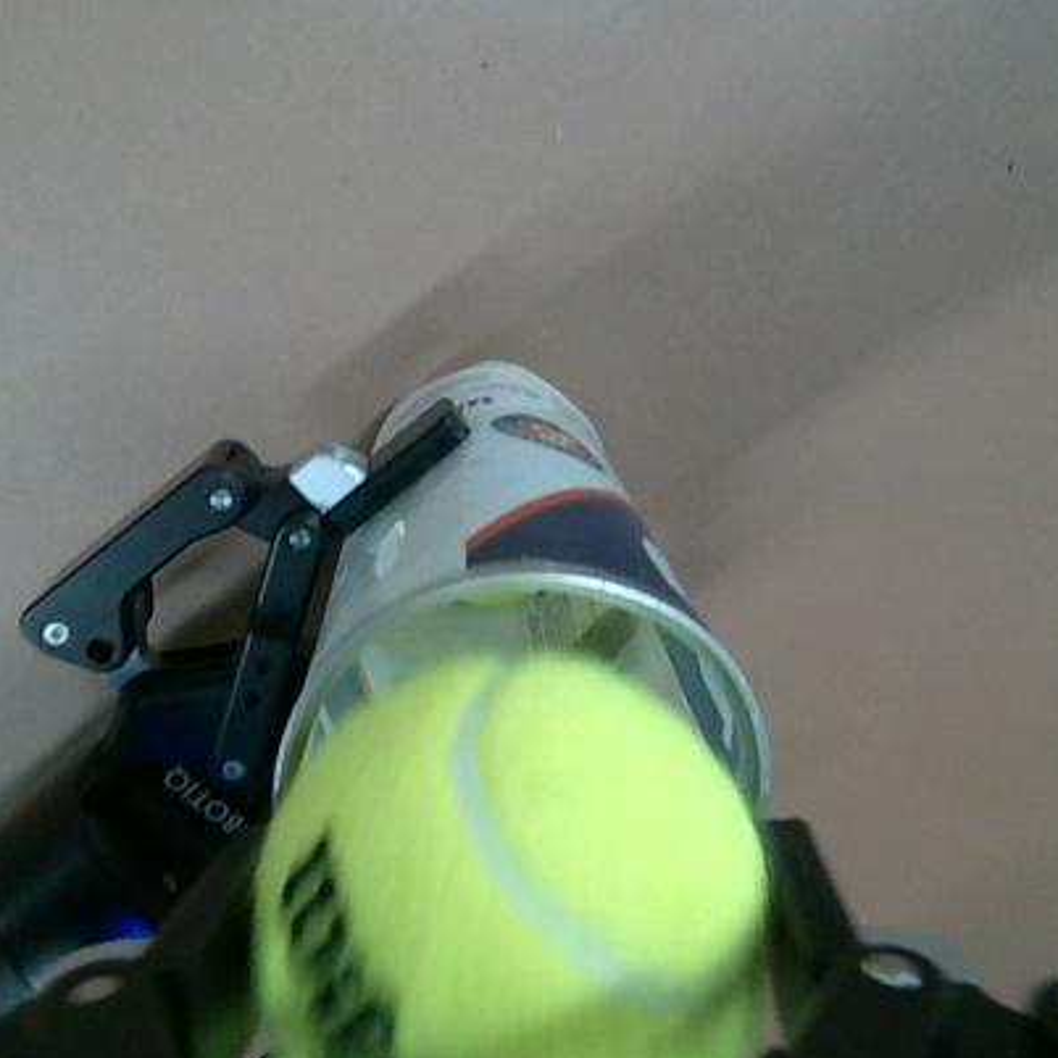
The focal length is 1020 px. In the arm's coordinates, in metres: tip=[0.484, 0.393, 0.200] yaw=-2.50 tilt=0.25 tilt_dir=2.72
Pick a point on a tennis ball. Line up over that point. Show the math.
Tennis ball: pixel (509, 893)
Where the gripper would land: (481, 471)
Gap right in the picture ≈ -0.003 m
Gap up in the picture ≈ 0.030 m (measured in the arm's xy plane; from this camera angle, the point appears below the landing spot)
Picture right, in the arm's axes = (cos(yaw), sin(yaw)) = (cos(-2.50), sin(-2.50)) = (-0.801, -0.598)
Picture up, in the arm's axes = (-sin(yaw), cos(yaw)) = (0.598, -0.801)
Move = gap right * picture right + gap up * picture up = -0.003 * (-0.801, -0.598) + 0.030 * (0.598, -0.801) = (0.020, -0.022) m
Goal = tip + move = (0.484, 0.393) + (0.020, -0.022) = (0.504, 0.371) m
Distance to move = sqrt(0.020^2 + (-0.022)^2) = 0.030 m
Lined up already (within 0.02 m)? 0.030 >= 0.02, so no
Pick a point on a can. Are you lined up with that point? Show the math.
Can: pixel (509, 532)
Where the gripper would land: (481, 471)
Gap right in the picture ≈ 0.002 m
Gap up in the picture ≈ 0.044 m (measured in the arm's xy plane; from this camera angle, the point appears below the landing spot)
Picture right, in the arm's axes = (cos(yaw), sin(yaw)) = (cos(-2.50), sin(-2.50)) = (-0.801, -0.598)
Picture up, in the arm's axes = (-sin(yaw), cos(yaw)) = (0.598, -0.801)
Move = gap right * picture right + gap up * picture up = 0.002 * (-0.801, -0.598) + 0.044 * (0.598, -0.801) = (0.025, -0.036) m
Goal = tip + move = (0.484, 0.393) + (0.025, -0.036) = (0.509, 0.357) m
Distance to move = sqrt(0.025^2 + (-0.036)^2) = 0.044 m
Lined up (within 0.02 m)? 0.044 >= 0.02, so no
